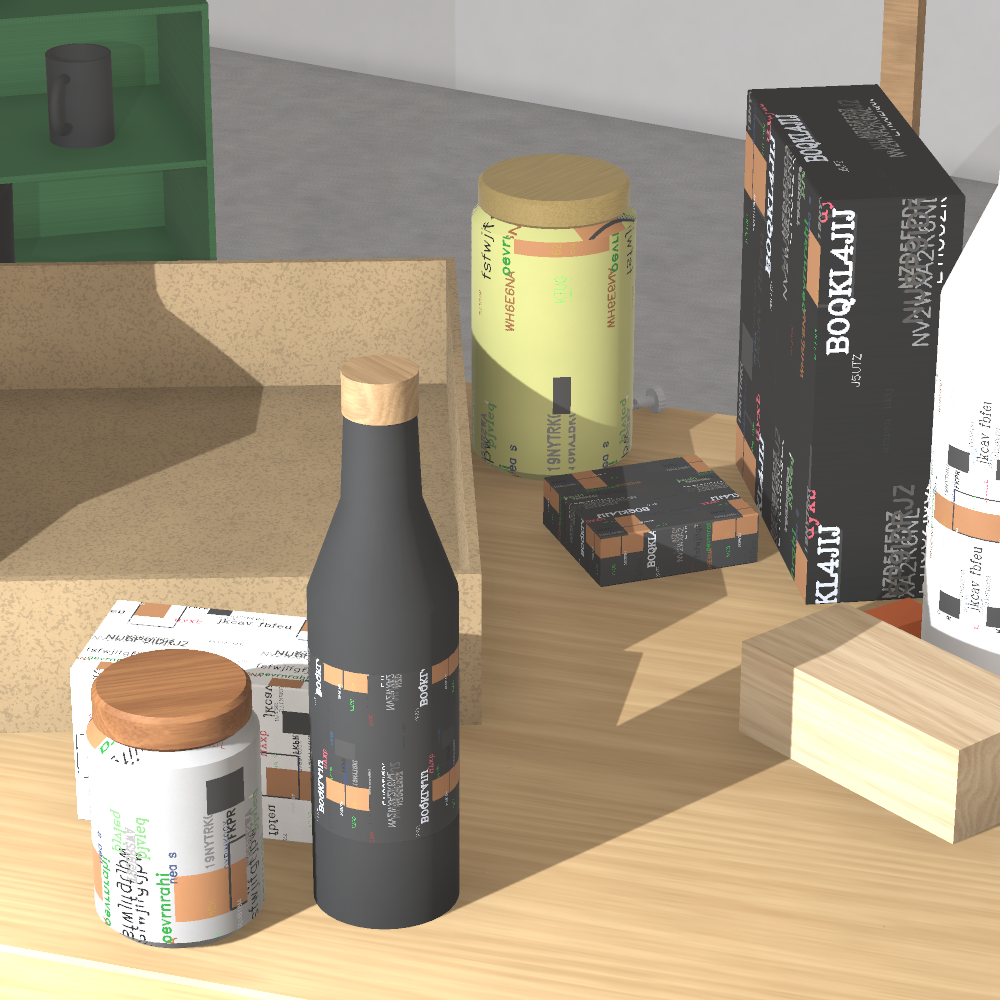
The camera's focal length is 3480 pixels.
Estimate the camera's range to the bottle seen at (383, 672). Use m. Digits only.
1.35

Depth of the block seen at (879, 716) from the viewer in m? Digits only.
1.48

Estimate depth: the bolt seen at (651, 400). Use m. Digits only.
1.88

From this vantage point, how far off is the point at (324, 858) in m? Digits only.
1.40

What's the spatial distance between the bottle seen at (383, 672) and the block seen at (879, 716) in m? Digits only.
0.24

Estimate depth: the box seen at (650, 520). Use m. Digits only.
1.70

